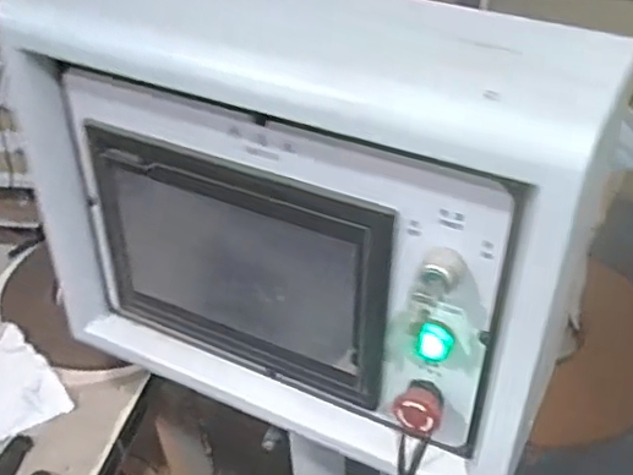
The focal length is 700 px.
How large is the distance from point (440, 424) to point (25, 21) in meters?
0.423

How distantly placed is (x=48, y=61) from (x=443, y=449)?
43.0cm

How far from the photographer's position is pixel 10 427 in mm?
1013

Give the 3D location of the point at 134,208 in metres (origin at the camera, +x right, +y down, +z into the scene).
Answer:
(-0.159, -0.025, 0.635)

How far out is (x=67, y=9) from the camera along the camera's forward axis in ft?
1.636

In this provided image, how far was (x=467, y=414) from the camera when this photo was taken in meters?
0.533

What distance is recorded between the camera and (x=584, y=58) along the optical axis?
433 millimetres

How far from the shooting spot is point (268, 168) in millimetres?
509

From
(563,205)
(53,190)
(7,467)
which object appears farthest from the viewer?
(7,467)

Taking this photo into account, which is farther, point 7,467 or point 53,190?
point 7,467

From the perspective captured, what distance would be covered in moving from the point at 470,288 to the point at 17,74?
14.80 inches

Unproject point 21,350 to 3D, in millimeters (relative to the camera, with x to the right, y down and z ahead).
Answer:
(-436, 170, 1078)

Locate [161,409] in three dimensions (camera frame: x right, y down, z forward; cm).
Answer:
(-29.2, 32.8, 135.2)

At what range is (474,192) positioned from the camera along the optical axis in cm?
43.5

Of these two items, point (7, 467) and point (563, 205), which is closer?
point (563, 205)

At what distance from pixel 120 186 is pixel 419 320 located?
0.970ft

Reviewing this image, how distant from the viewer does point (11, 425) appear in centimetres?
101.5

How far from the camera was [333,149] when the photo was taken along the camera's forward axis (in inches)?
18.68

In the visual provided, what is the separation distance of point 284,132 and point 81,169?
0.722ft

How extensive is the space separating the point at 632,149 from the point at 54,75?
188.2 cm

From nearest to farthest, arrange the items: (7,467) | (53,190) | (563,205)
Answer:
(563,205) < (53,190) < (7,467)

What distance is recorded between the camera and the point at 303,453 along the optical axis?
806mm
